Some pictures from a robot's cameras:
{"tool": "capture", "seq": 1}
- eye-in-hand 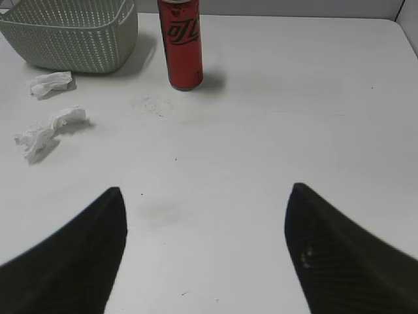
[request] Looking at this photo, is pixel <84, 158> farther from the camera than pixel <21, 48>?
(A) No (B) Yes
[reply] (A) No
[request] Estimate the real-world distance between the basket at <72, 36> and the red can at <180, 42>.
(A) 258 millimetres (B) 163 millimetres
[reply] (B) 163 millimetres
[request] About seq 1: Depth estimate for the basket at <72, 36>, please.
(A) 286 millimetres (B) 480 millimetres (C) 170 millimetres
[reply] (B) 480 millimetres
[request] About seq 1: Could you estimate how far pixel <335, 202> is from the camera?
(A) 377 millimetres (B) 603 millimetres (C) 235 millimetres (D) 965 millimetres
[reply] (A) 377 millimetres
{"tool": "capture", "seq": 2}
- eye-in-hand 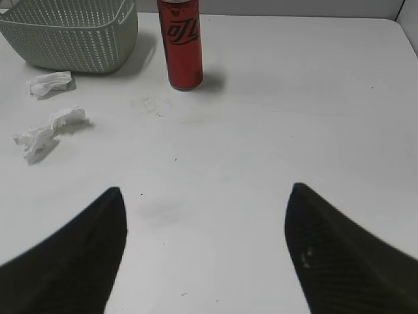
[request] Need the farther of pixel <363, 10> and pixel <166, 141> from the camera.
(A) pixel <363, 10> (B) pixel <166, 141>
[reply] (A) pixel <363, 10>
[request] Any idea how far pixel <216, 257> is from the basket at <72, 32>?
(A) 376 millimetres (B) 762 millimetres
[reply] (A) 376 millimetres
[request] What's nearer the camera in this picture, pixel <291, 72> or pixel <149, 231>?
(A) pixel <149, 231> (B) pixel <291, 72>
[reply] (A) pixel <149, 231>
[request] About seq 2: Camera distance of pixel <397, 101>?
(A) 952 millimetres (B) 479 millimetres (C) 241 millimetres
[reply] (B) 479 millimetres
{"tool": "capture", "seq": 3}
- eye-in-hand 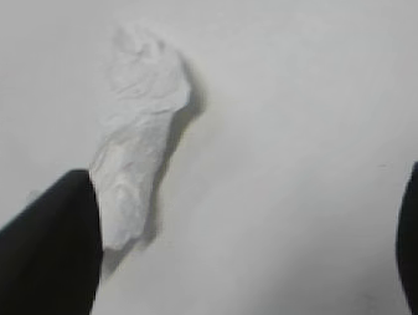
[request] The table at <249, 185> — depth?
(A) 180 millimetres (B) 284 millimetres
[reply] (B) 284 millimetres
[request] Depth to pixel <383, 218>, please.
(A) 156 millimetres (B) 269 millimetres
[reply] (B) 269 millimetres
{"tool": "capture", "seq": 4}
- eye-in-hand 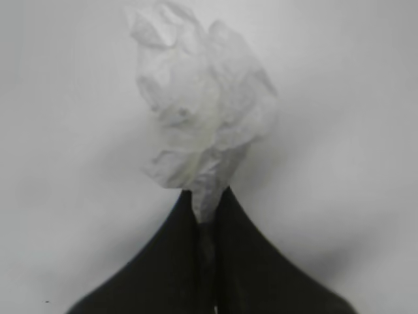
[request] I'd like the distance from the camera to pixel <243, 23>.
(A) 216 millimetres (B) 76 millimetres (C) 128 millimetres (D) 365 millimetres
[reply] (C) 128 millimetres
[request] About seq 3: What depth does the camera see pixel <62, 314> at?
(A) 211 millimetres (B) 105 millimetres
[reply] (B) 105 millimetres
